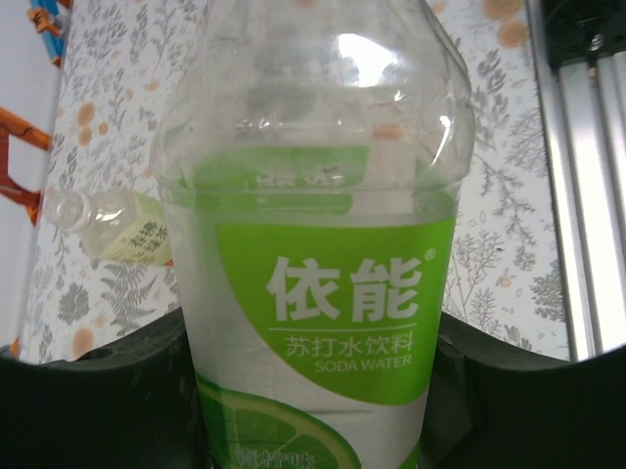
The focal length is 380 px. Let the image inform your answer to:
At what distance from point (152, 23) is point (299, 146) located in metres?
0.672

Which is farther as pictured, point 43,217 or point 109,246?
point 43,217

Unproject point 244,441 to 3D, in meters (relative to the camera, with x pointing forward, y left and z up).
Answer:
(0.080, 0.014, -0.043)

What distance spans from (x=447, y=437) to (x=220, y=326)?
5.2 centimetres

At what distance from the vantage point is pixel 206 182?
0.060 meters

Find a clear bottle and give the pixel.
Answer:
(314,292)

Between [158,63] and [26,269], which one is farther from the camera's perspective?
[26,269]

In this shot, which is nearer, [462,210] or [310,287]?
[310,287]

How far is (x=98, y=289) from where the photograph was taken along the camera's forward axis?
1.750ft

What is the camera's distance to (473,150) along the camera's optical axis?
382mm

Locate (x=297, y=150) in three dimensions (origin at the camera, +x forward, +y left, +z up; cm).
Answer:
(6.0, 0.2, 1.3)

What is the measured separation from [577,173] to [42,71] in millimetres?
824

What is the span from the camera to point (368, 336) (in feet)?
0.219

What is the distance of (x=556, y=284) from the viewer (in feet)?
1.100

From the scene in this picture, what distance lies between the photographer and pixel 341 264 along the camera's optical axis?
61 millimetres

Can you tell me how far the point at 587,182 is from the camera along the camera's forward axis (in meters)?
0.341

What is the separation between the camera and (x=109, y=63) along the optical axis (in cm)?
61.9

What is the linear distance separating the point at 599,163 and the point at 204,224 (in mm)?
398
